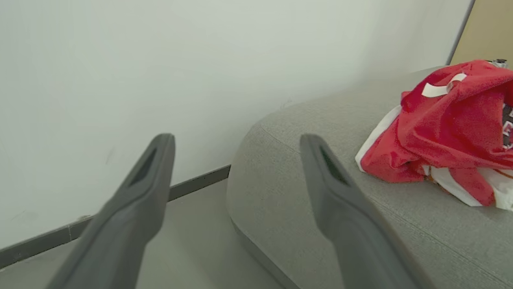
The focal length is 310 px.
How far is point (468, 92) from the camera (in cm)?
38.1
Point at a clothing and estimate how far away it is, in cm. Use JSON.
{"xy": [449, 137], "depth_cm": 41.1}
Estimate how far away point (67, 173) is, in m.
0.67
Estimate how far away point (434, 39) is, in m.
1.70
